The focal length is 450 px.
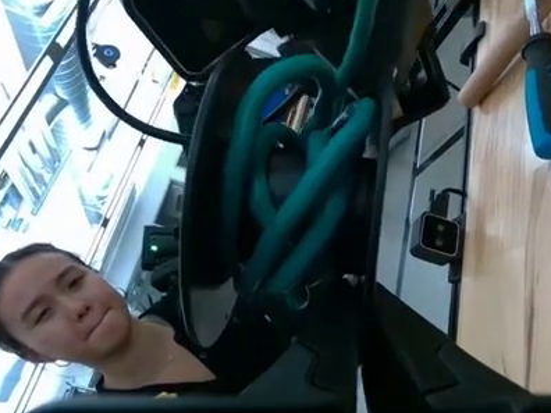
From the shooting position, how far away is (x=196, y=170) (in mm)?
100

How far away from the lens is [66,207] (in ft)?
12.025

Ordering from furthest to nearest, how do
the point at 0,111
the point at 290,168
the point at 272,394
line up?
1. the point at 0,111
2. the point at 290,168
3. the point at 272,394

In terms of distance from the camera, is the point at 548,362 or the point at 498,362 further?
the point at 498,362

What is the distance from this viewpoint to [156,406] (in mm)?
34

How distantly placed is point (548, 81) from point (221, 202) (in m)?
0.379

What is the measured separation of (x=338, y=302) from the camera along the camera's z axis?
0.084m

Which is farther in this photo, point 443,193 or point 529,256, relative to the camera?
point 443,193

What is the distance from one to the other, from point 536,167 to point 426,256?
0.144m

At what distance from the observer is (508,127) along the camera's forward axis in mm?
466

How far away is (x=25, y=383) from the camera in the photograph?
3.179 m

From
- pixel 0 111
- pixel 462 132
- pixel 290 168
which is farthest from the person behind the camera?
pixel 0 111

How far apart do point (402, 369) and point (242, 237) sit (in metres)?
0.051

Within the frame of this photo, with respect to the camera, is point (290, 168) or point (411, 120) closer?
point (290, 168)

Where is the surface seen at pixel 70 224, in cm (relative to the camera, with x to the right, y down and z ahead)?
(-159.1, 14.4, 365.2)

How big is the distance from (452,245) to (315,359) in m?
0.445

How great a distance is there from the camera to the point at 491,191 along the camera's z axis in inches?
17.99

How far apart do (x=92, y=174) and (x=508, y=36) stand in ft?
12.516

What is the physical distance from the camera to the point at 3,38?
10.234ft

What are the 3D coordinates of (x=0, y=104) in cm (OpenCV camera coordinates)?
(-179.9, -66.7, 313.2)

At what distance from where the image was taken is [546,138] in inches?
13.71

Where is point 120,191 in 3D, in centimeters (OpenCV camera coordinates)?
(-128.5, -12.6, 389.0)

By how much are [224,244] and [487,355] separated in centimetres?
35.5
